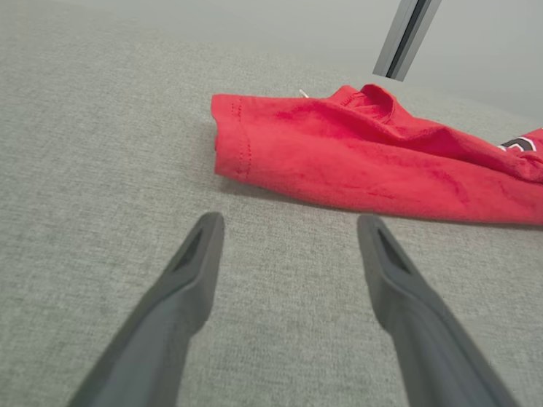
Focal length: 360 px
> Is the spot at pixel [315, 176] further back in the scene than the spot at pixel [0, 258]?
yes
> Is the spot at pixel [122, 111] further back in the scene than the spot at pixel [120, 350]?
yes
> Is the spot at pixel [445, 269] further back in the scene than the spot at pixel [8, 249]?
yes
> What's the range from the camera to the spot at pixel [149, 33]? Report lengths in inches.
13.7 inches
